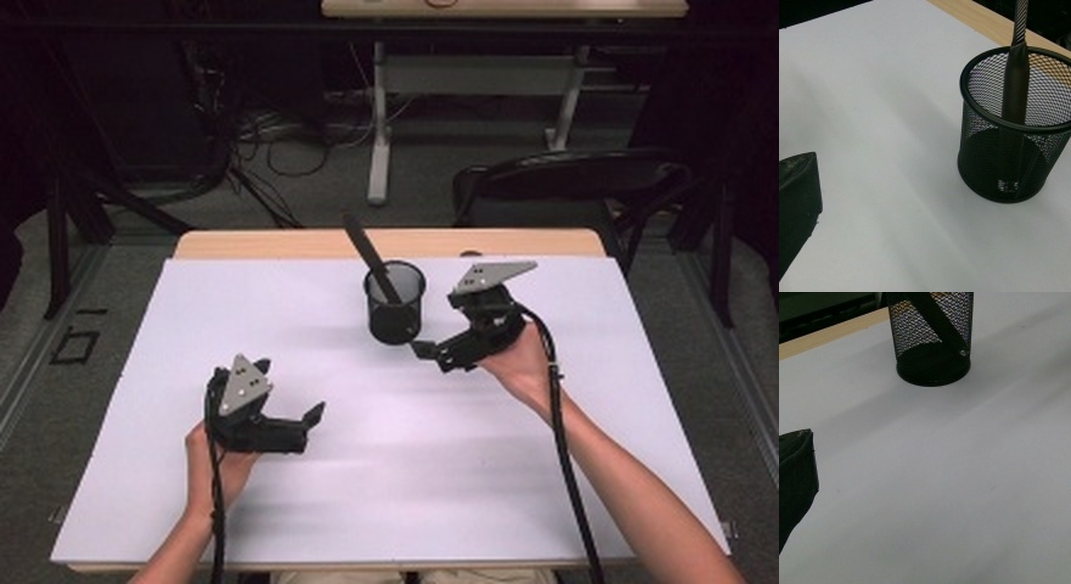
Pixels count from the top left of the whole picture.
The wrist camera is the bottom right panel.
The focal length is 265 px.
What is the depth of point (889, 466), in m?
0.205
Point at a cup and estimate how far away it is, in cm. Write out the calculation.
Pixel: (932, 347)
Edges: (893, 339), (970, 339)
Span in pixels = 970 − 893 = 77 px
Actual span ≈ 7.5 cm
Depth = focal length × actual span / span in pixels = 265 × 7.5 / 77 = 25.8 cm
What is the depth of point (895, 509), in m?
0.179
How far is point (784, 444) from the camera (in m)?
0.078
